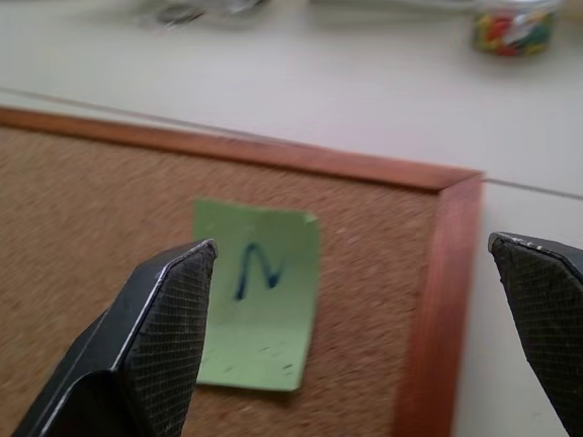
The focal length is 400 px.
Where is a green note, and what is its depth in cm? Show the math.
Position in the image: (265, 268)
Opposite edges: (256, 207), (256, 387)
Apparent size = 387 - 207 = 180 px
Actual size ~ 7.0 cm
Depth = focal length * actual size / apparent size = 400 * 7.0 / 180 = 15.6 cm
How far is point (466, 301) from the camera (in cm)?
14.8
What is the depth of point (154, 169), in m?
0.22
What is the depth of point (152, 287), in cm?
7.1
